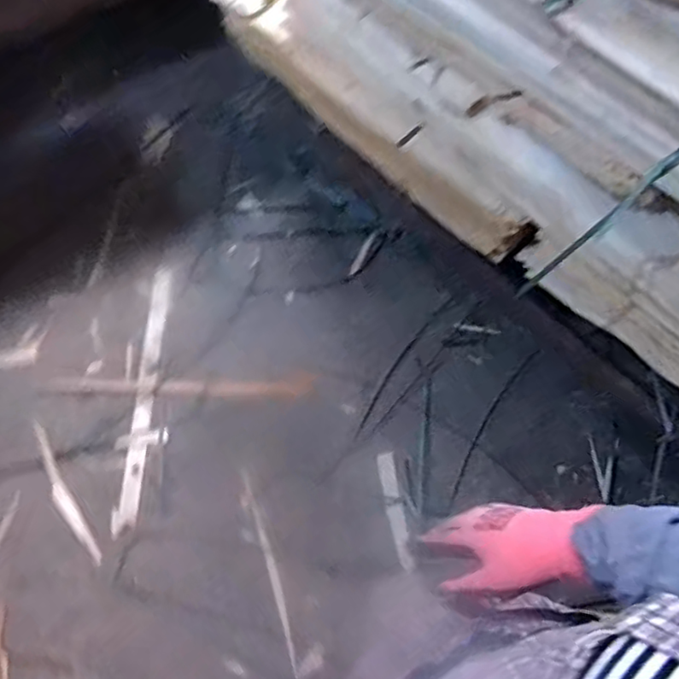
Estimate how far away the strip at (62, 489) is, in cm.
131.8
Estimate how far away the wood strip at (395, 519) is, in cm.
131.7
